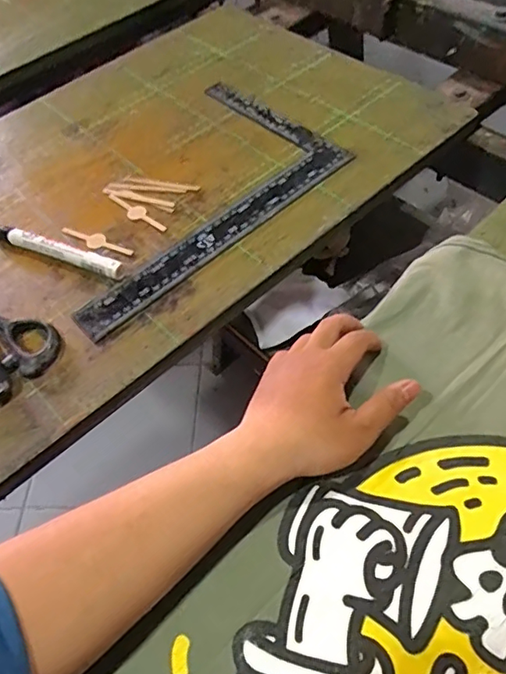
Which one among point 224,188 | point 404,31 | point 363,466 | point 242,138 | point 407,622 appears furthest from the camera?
point 404,31

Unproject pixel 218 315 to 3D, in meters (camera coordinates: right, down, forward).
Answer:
(-0.028, -0.017, 0.428)

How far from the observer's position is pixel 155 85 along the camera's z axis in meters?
0.63

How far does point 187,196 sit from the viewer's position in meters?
0.51

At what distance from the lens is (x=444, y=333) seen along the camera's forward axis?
393 millimetres

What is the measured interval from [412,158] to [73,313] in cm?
34.8

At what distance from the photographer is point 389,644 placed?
0.28 metres

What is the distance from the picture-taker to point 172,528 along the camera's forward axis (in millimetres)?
285

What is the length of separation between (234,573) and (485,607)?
13.9 cm

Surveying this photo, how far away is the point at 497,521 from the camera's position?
1.029 feet

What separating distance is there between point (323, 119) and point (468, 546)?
44.4cm

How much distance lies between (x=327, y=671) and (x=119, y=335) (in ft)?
0.89

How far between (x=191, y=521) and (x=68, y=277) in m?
0.26

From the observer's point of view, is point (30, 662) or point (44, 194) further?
point (44, 194)

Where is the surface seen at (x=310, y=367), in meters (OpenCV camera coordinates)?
(0.036, 0.020, 0.337)

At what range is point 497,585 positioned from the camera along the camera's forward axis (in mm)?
294

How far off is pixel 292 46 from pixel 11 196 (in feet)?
1.29

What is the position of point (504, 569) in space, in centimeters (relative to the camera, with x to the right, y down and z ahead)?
(14.2, 13.1, 29.8)

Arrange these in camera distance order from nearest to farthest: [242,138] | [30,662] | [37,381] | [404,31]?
[30,662]
[37,381]
[242,138]
[404,31]

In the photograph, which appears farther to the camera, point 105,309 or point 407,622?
point 105,309

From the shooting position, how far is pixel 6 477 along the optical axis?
363 millimetres

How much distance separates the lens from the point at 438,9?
61.7 centimetres

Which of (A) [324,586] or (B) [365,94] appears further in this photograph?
(B) [365,94]
